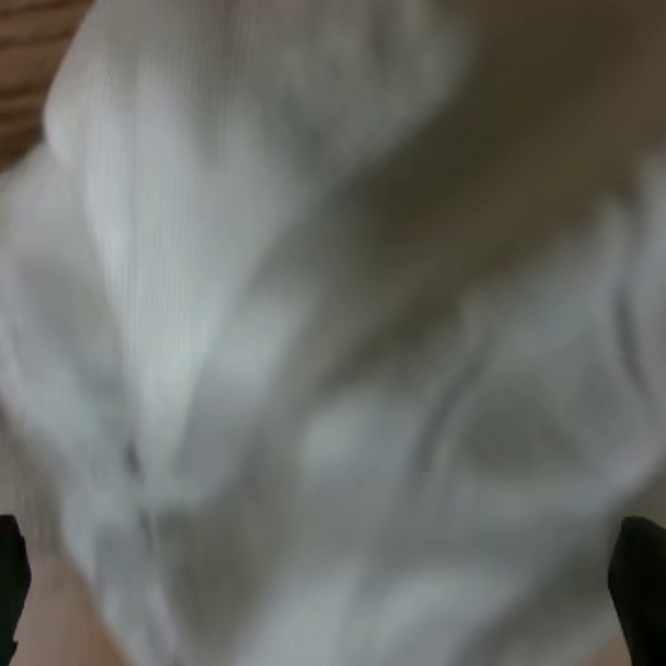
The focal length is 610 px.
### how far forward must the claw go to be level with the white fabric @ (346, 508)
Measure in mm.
around 38 millimeters

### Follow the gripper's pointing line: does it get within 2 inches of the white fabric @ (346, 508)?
yep

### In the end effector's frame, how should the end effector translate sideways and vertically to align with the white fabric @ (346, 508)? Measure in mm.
right by 6 millimeters / down by 26 millimeters

